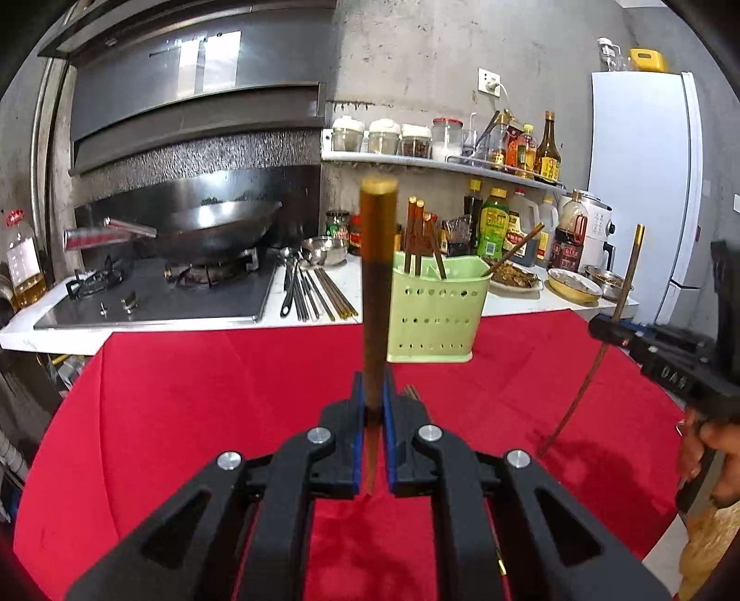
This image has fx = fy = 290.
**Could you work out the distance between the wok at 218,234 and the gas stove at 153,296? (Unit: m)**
Close to 0.232 meters.

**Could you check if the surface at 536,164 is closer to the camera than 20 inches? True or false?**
False

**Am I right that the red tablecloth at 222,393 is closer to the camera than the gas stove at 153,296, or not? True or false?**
True

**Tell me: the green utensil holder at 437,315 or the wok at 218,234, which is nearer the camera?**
The green utensil holder is closer.

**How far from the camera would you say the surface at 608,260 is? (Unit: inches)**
Maybe 29.6 inches.

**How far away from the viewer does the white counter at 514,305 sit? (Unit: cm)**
It's about 57.8 centimeters away.

